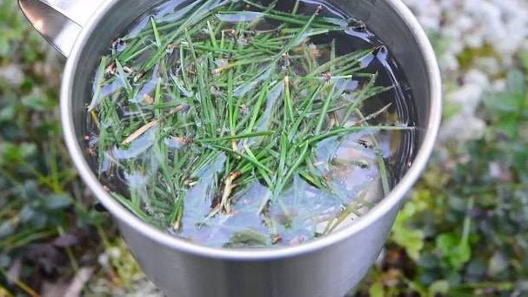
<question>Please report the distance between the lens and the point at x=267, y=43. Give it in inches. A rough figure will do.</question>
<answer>11 in from the camera.</answer>
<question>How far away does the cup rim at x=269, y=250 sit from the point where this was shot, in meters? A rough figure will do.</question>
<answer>I'd say 0.21 m.</answer>
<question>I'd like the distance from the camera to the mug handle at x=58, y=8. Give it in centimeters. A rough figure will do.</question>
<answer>It's 24 cm away.</answer>
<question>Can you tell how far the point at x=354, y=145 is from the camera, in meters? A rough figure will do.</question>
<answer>0.26 m from the camera.</answer>
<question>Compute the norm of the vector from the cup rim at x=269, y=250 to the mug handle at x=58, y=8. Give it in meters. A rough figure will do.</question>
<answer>approx 0.08 m</answer>
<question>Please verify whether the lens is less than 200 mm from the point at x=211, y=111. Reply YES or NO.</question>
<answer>NO</answer>
